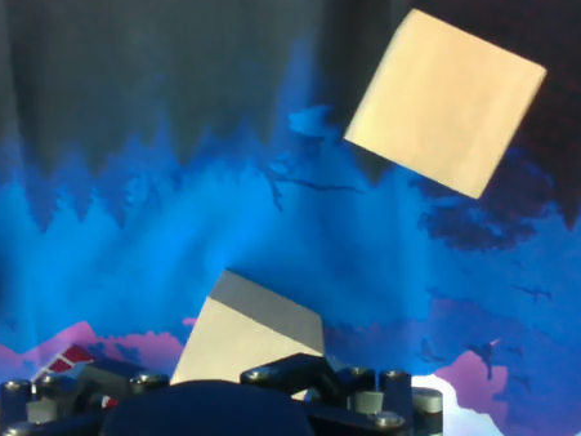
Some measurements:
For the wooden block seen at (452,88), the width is 6.2 cm.
